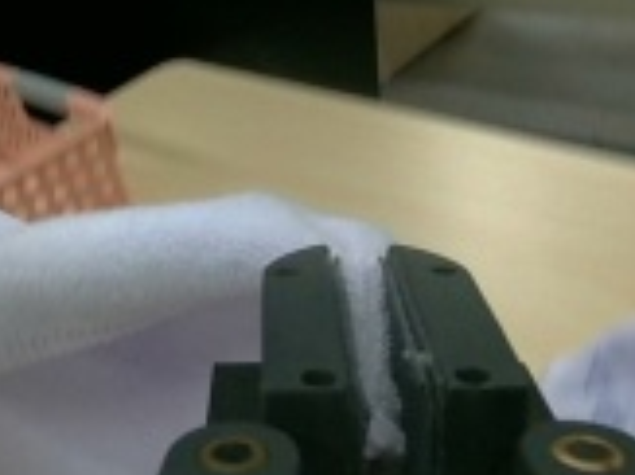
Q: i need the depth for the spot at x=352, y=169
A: roughly 0.572 m
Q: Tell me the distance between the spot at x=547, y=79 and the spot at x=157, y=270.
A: roughly 1.911 m
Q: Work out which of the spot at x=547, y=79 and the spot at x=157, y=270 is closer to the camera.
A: the spot at x=157, y=270
